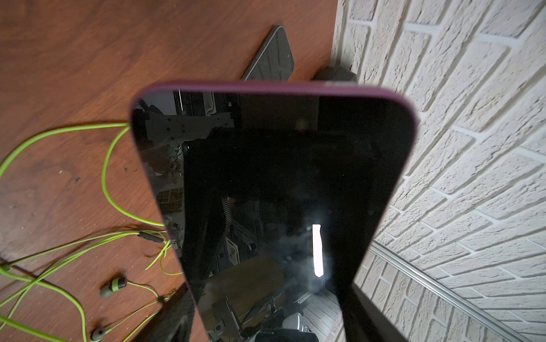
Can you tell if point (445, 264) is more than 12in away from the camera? yes
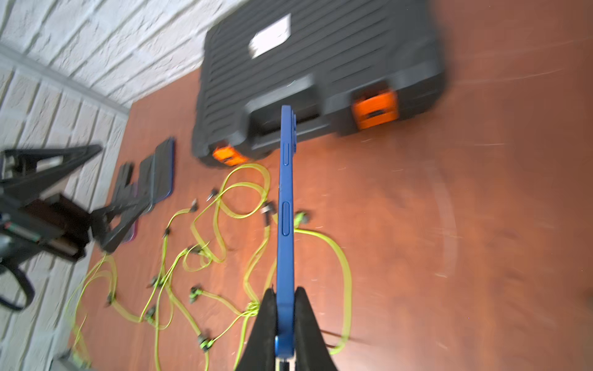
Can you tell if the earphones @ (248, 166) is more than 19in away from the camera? no
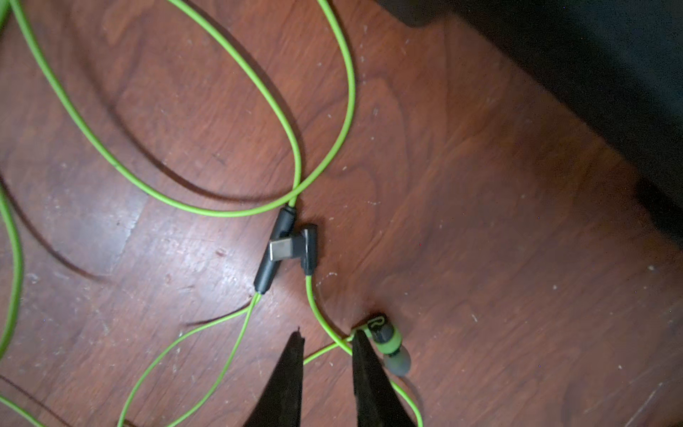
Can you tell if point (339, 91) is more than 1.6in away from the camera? yes
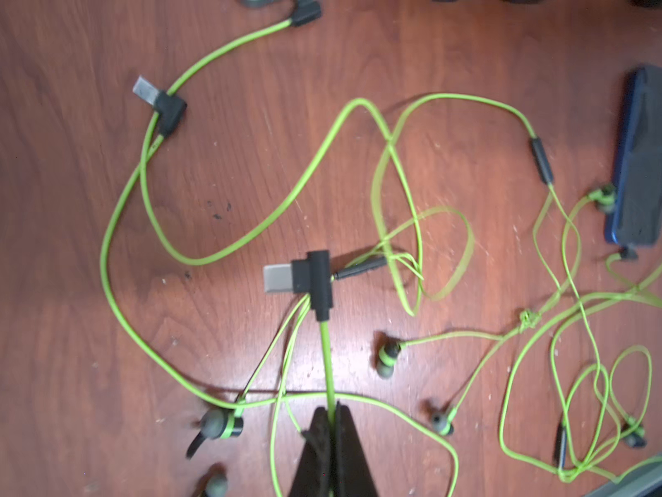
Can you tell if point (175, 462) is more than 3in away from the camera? yes
